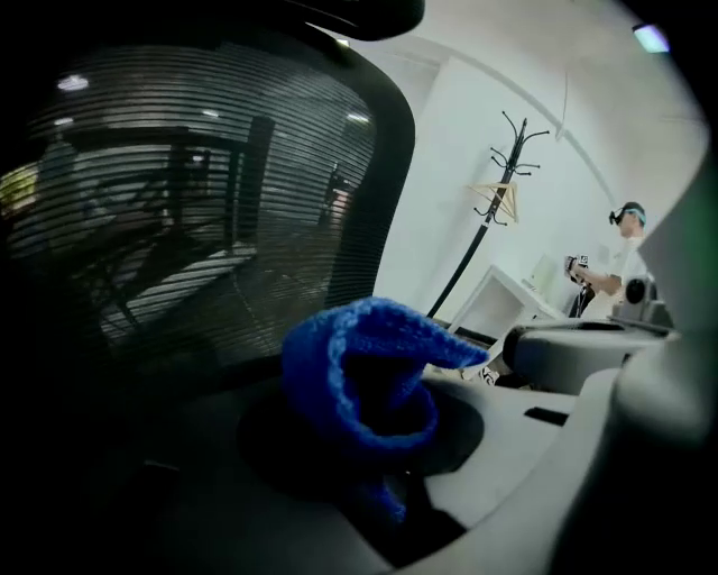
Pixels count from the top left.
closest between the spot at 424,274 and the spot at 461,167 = The spot at 461,167.
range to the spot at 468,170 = 90.6cm.
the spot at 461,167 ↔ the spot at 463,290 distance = 96.2cm.
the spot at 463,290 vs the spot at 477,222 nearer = The spot at 477,222.
